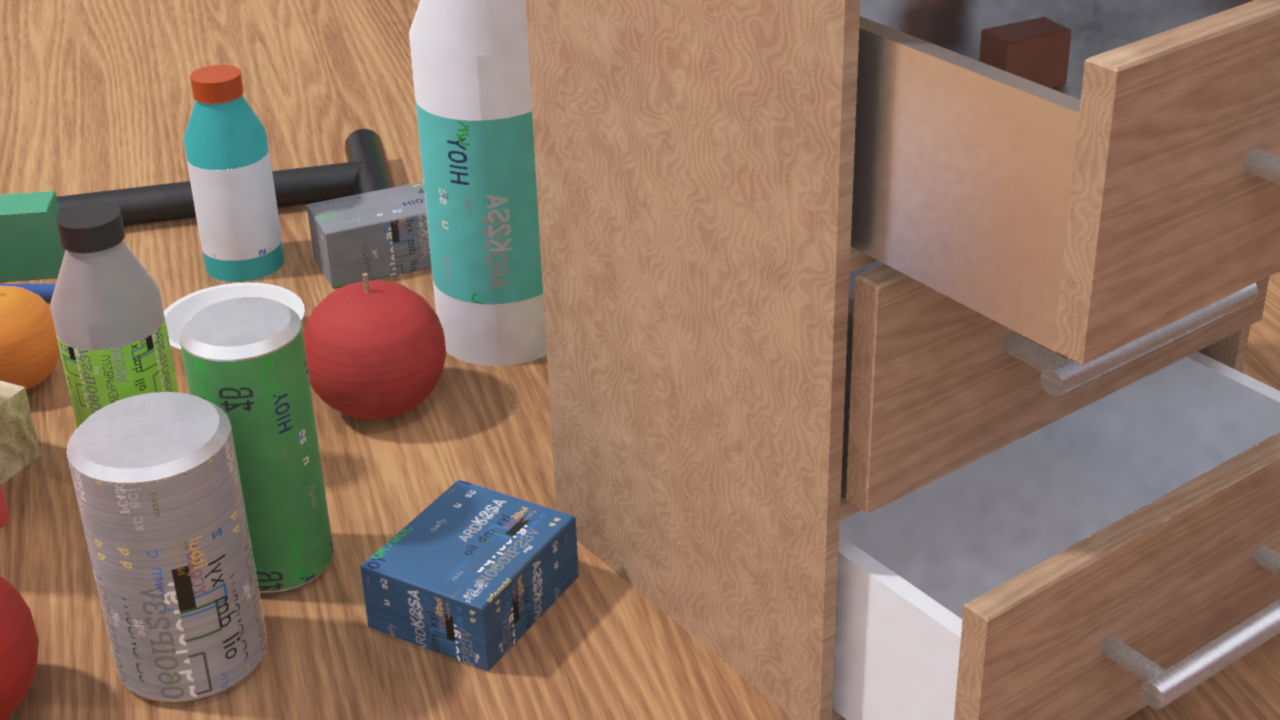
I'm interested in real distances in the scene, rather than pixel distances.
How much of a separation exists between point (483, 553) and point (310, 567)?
0.091 meters

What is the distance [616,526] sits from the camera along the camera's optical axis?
81.5 cm

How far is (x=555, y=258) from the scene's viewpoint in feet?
2.556

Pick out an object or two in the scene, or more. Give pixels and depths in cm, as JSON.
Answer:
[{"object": "can", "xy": [269, 430], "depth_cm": 77.5}]

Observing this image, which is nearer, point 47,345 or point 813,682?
point 813,682

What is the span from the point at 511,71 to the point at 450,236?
10.4 cm

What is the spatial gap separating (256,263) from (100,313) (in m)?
0.255

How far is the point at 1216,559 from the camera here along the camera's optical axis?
2.344ft

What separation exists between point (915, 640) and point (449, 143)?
1.314ft

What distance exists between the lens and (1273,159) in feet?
1.805

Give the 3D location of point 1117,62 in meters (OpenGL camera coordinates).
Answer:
(0.136, 0.085, -0.502)

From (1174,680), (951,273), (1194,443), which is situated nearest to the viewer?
(951,273)

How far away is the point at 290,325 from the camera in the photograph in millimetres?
771

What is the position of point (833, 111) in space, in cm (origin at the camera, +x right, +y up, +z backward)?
(6.5, 8.3, -59.0)

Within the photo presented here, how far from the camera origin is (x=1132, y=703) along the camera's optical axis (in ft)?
2.365

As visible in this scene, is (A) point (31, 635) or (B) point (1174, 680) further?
(A) point (31, 635)

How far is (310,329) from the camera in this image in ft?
3.035

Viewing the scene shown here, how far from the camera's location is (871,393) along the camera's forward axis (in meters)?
0.640
